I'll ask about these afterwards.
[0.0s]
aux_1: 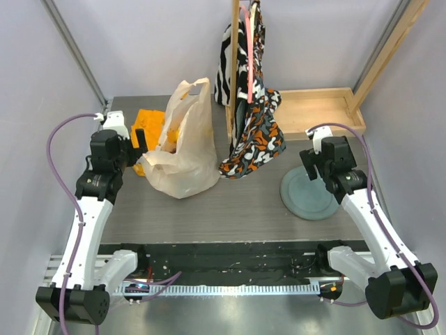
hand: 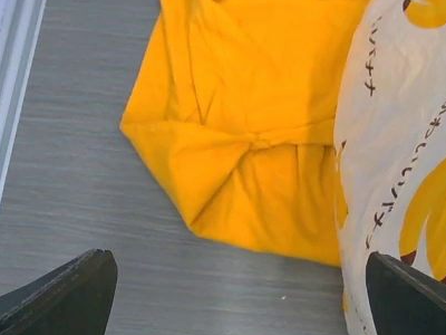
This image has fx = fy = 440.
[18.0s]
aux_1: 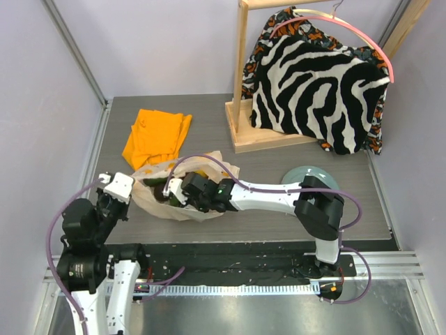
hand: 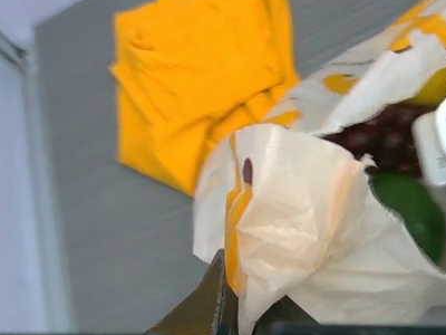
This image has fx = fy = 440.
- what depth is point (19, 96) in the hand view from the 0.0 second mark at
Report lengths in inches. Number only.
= 17.7
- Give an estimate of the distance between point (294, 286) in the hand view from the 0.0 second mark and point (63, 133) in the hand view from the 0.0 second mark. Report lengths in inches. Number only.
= 10.2
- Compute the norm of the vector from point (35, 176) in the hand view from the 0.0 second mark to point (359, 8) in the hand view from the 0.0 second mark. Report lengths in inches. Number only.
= 13.8
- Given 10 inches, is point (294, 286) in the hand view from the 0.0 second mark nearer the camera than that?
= No.
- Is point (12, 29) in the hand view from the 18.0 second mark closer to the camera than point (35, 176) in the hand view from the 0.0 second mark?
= No.
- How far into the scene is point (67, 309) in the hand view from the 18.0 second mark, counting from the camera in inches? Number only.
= 19.0
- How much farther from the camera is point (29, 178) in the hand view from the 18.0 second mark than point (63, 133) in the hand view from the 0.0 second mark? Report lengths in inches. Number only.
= 7.5
